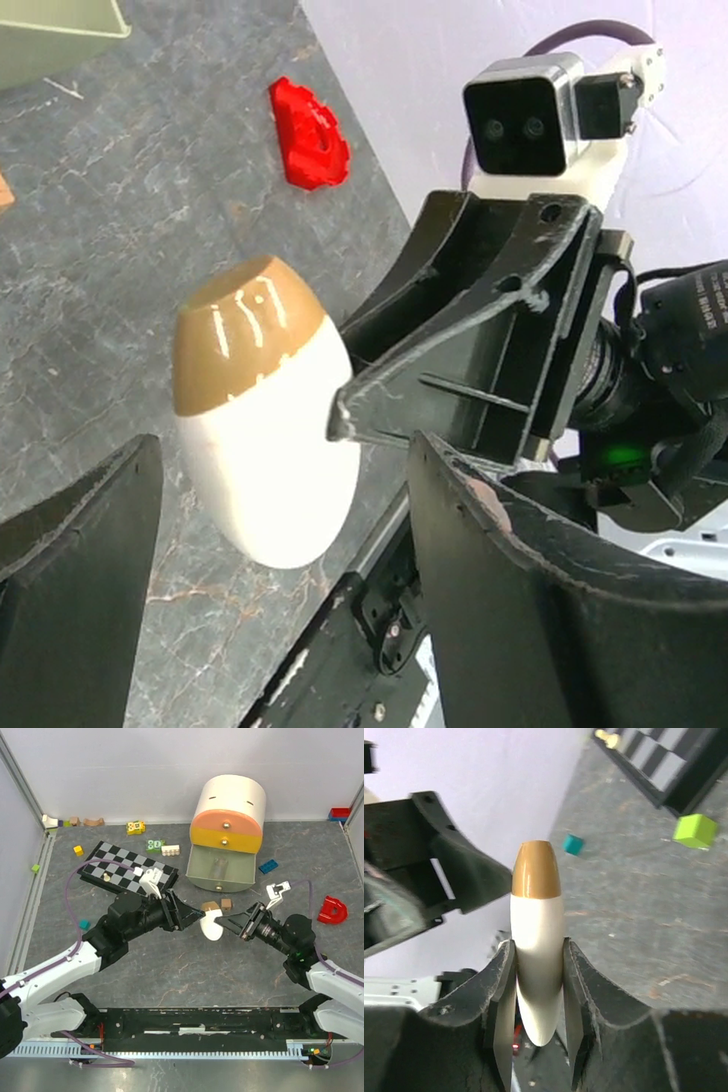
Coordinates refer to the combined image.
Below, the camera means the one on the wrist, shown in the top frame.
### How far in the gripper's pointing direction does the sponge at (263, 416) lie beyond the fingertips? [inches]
0.9 in.

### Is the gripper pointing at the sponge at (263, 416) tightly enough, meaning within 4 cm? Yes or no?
Yes.

